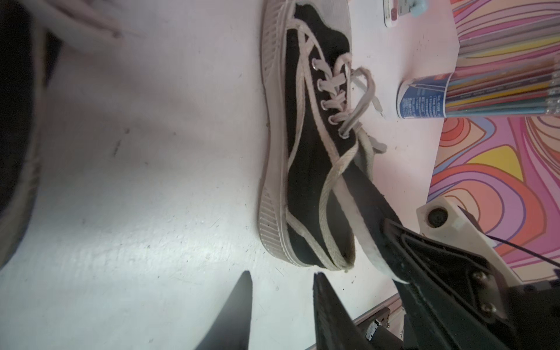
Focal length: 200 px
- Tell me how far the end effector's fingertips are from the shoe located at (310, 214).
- Around 2.1 inches.
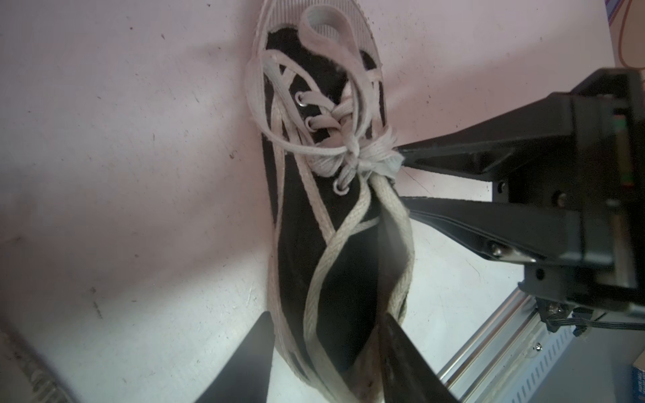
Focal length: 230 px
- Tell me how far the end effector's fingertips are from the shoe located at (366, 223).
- Around 2.1 inches.
